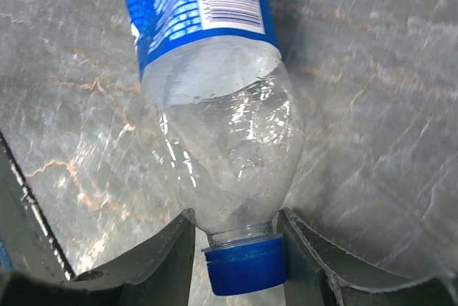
Is the separation between the bottle and the tool tip below 2.8 cm?
=> no
How far do I need to slide sideways to line up with the blue cap?
=> Approximately 0.4 cm to the right.
